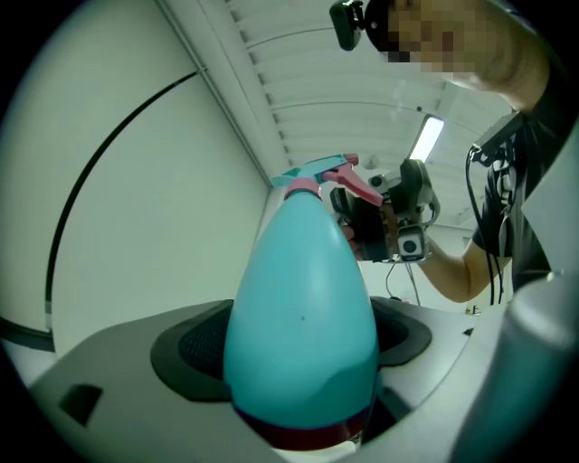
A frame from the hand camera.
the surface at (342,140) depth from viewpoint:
4.9 feet
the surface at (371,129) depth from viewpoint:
4.1 feet
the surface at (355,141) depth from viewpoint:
4.8 feet
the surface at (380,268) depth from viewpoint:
6.6 feet
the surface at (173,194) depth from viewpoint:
2.5 feet
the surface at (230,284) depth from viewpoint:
4.7 feet
